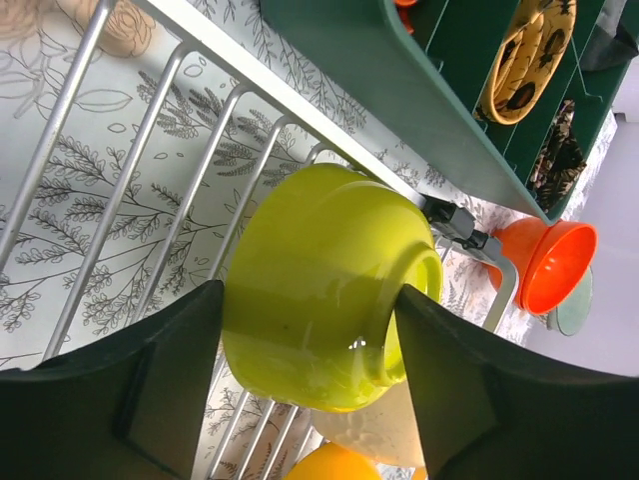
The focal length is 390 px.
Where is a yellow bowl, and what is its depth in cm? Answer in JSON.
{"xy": [329, 249], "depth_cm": 12.9}
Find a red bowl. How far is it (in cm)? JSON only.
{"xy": [564, 254], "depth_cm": 44.9}
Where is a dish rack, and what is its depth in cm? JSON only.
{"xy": [453, 222], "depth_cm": 19.8}
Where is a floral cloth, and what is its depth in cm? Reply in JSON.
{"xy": [41, 30], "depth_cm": 13.3}
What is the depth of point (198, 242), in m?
0.20
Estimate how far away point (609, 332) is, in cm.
71.4
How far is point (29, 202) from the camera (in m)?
0.11
